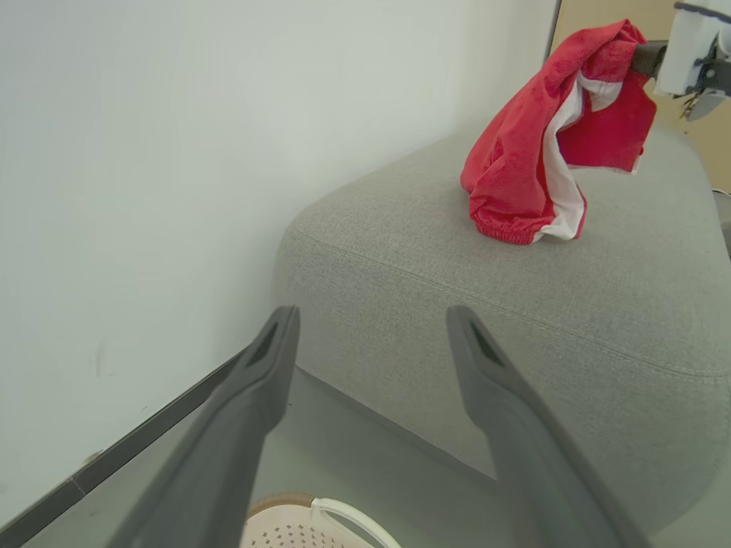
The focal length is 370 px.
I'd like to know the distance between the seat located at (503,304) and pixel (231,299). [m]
0.434 m
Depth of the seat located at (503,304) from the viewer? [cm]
34.6 cm
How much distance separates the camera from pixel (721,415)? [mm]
275 mm
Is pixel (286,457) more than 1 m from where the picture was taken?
no
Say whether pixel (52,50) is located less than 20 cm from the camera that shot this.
no
